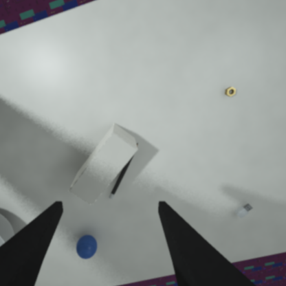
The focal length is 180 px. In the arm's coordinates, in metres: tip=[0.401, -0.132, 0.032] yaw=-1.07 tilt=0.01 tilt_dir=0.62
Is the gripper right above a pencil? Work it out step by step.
Pencil: pixel (119, 178)
Where the gripper would land: (114, 158)
Offset right in the picture ≈ 0.009 m
Offset up in the picture ≈ -0.065 m
Picture right, in the arm's axes = (cos(yaw), sin(yaw)) = (cos(-1.07), sin(-1.07)) = (0.480, -0.877)
Picture up, in the arm's axes = (-sin(yaw), cos(yaw)) = (0.877, 0.480)
Move = offset right · picture right + offset up · picture up = 0.009 · (0.480, -0.877) + (-0.065) · (0.877, 0.480) = (-0.053, -0.039) m
Target = tip + move = (0.401, -0.132) + (-0.053, -0.039) = (0.348, -0.171) m
Distance to move = √((-0.053)² + (-0.039)²) = 0.066 m
Lined up (within 0.02 m)? 0.066 ≥ 0.02, so no
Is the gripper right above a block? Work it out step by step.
Block: pixel (103, 164)
Where the gripper would land: (114, 158)
Offset right in the picture ≈ -0.014 m
Offset up in the picture ≈ -0.009 m
Picture right, in the arm's axes = (cos(yaw), sin(yaw)) = (cos(-1.07), sin(-1.07)) = (0.480, -0.877)
Picture up, in the arm's axes = (-sin(yaw), cos(yaw)) = (0.877, 0.480)
Move = offset right · picture right + offset up · picture up = -0.014 · (0.480, -0.877) + (-0.009) · (0.877, 0.480) = (-0.015, 0.008) m
Target = tip + move = (0.401, -0.132) + (-0.015, 0.008) = (0.386, -0.124) m
Distance to move = √((-0.015)² + 0.008²) = 0.017 m
Lined up (within 0.02 m)? 0.017 < 0.02, so yes
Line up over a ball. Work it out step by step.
Ball: pixel (87, 247)
Where the gripper would land: (114, 158)
Offset right in the picture ≈ -0.055 m
Offset up in the picture ≈ -0.197 m
Picture right, in the arm's axes = (cos(yaw), sin(yaw)) = (cos(-1.07), sin(-1.07)) = (0.480, -0.877)
Picture up, in the arm's axes = (-sin(yaw), cos(yaw)) = (0.877, 0.480)
Move = offset right · picture right + offset up · picture up = -0.055 · (0.480, -0.877) + (-0.197) · (0.877, 0.480) = (-0.199, -0.046) m
Target = tip + move = (0.401, -0.132) + (-0.199, -0.046) = (0.202, -0.178) m
Distance to move = √((-0.199)² + (-0.046)²) = 0.204 m
Lined up already (within 0.02 m)? 0.204 ≥ 0.02, so no
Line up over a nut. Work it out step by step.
Nut: pixel (232, 93)
Where the gripper would land: (114, 158)
Offset right in the picture ≈ 0.187 m
Offset up in the picture ≈ 0.087 m
Picture right, in the arm's axes = (cos(yaw), sin(yaw)) = (cos(-1.07), sin(-1.07)) = (0.480, -0.877)
Picture up, in the arm's axes = (-sin(yaw), cos(yaw)) = (0.877, 0.480)
Move = offset right · picture right + offset up · picture up = 0.187 · (0.480, -0.877) + 0.087 · (0.877, 0.480) = (0.166, -0.122) m
Target = tip + move = (0.401, -0.132) + (0.166, -0.122) = (0.567, -0.254) m
Distance to move = √(0.166² + (-0.122)²) = 0.206 m
Lined up already (within 0.02 m)? 0.206 ≥ 0.02, so no
